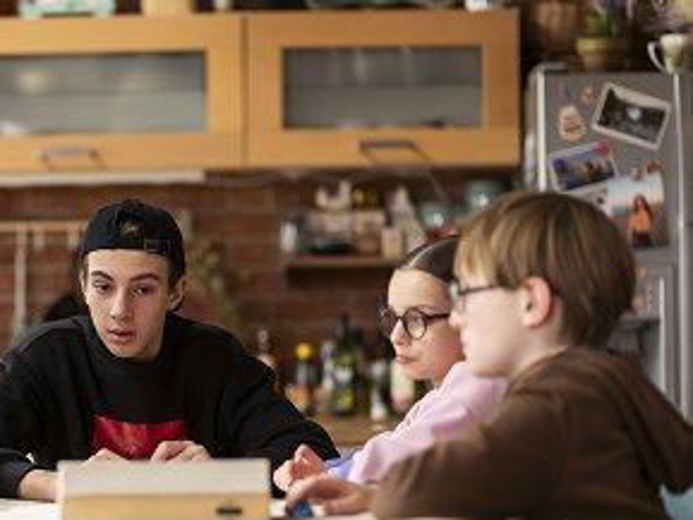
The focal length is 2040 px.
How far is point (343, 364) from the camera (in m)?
5.902
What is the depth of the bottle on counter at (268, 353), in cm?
604.3
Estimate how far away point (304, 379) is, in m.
5.938
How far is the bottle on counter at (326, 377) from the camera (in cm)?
594.9
